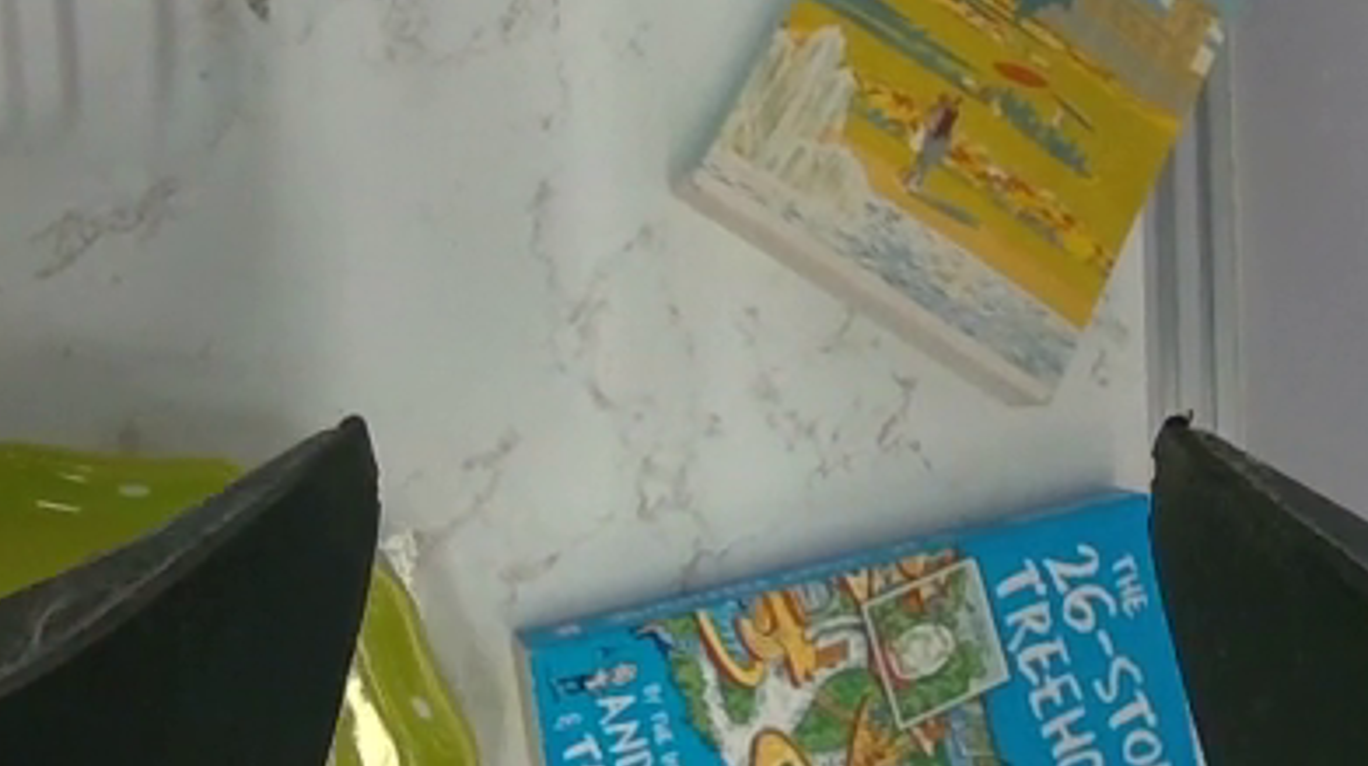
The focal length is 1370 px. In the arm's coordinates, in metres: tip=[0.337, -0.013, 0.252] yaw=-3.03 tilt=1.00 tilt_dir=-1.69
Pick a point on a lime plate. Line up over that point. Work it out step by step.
Lime plate: pixel (1, 515)
Going straight down, the gripper lands at: (468, 431)
Error right in the picture ≈ -0.111 m
Error up in the picture ≈ -0.019 m
Picture right, in the arm's axes = (cos(yaw), sin(yaw)) = (cos(-3.03), sin(-3.03)) = (-0.994, -0.111)
Picture up, in the arm's axes = (-sin(yaw), cos(yaw)) = (0.111, -0.994)
Move = error right × picture right + error up × picture up = -0.111 × (-0.994, -0.111) + (-0.019) × (0.111, -0.994) = (0.108, 0.031) m
Target = tip + move = (0.337, -0.013) + (0.108, 0.031) = (0.445, 0.018) m
Distance to move = √(0.108² + 0.031²) = 0.112 m
Lined up before the move (within 0.02 m)? 0.112 ≥ 0.02, so no
